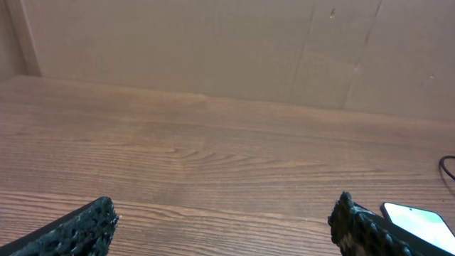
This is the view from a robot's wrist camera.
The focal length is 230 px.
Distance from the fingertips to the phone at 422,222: 35 cm.
